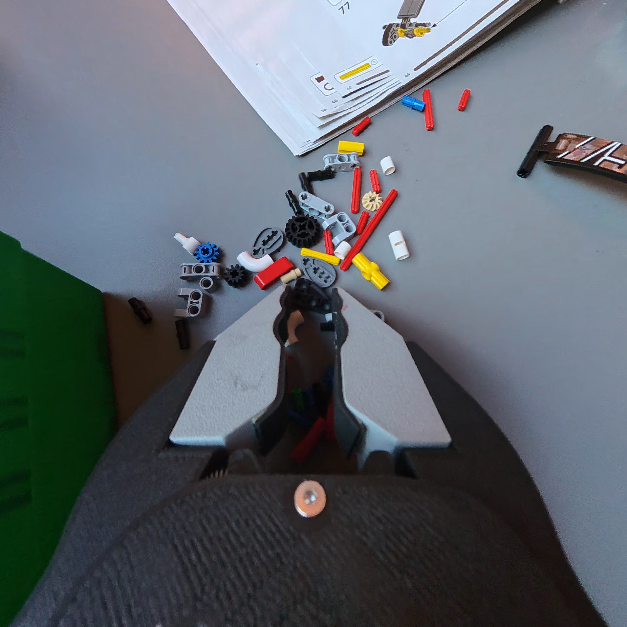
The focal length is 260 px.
The spot at pixel [269, 46] and the desk @ [509, 306] are 9.5 inches apart.
The image puts the desk @ [509, 306] at a depth of 6.2 inches.
The spot at pixel [269, 46] is at a depth of 7.5 inches.
The scene depth at the spot at pixel [115, 293] is 6.0 inches.
Looking through the camera, the spot at pixel [591, 508] is about 5.3 inches away.
Seen from the camera, the spot at pixel [22, 375] lies at a depth of 3.6 inches.
